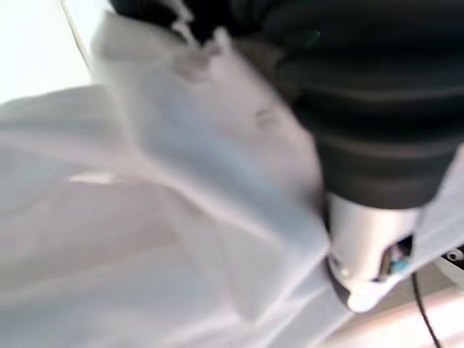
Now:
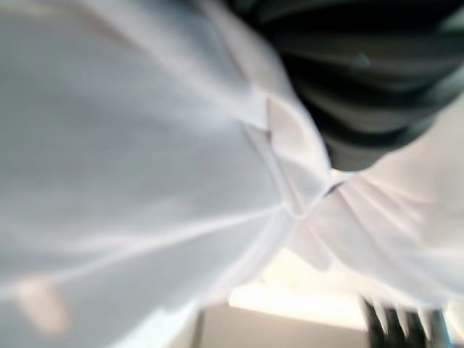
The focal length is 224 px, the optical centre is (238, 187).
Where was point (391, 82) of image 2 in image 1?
moved
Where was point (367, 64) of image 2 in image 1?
moved
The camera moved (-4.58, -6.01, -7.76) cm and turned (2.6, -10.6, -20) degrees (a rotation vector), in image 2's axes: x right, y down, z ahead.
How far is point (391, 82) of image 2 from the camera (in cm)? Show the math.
Match in image 1: it moved, so can't triangulate
Estimated depth ~ 5.2 cm
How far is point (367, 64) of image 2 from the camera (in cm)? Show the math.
Match in image 1: it moved, so can't triangulate
Estimated depth ~ 5.1 cm
